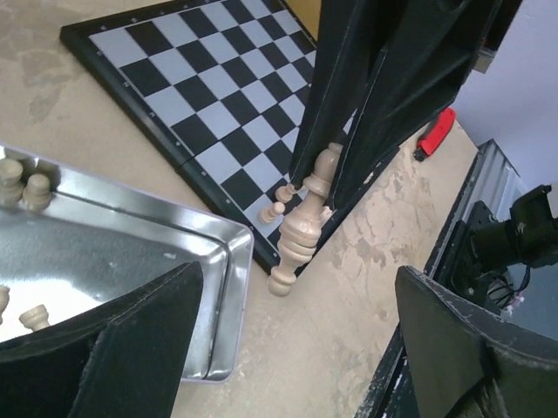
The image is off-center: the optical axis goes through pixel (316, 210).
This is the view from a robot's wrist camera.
Express the pawn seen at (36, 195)'s location in a fingertip-centered frame whose axes match the camera (x right, y down, z forward). Units: inches.
=> (-7.0, -1.4, 3.8)
